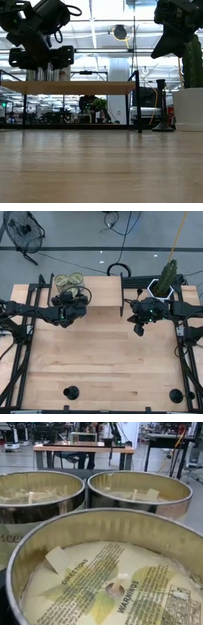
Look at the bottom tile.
lateral offset of the tin located at (134, 584) from the gripper fingers? In millimetres, please. Answer: 10 mm to the right
Estimate the distance from the camera to the tin located at (134, 584). In millimetres, please. Answer: 81 mm
